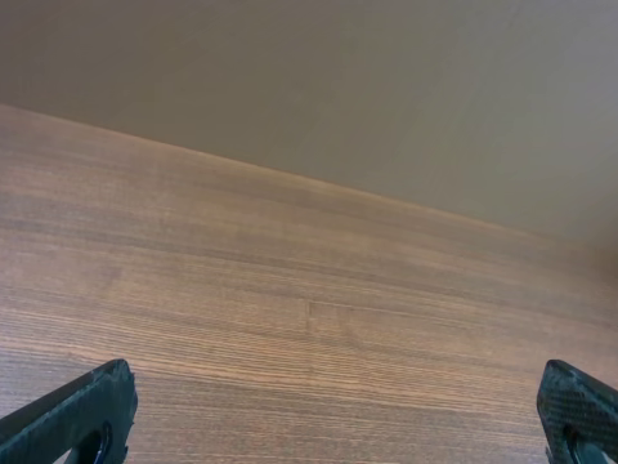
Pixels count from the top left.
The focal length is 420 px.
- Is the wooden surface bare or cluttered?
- bare
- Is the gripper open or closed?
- open
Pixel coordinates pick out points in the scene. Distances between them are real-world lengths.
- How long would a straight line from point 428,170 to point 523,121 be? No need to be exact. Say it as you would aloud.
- Sixteen centimetres
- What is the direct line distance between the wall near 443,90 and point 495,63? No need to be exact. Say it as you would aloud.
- Eight centimetres
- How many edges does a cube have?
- twelve
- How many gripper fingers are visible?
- two
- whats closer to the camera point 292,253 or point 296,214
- Point 292,253
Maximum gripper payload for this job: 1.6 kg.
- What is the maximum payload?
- The maximum payload is 1.6 kg.
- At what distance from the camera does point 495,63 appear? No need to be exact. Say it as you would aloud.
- Fifty-five centimetres
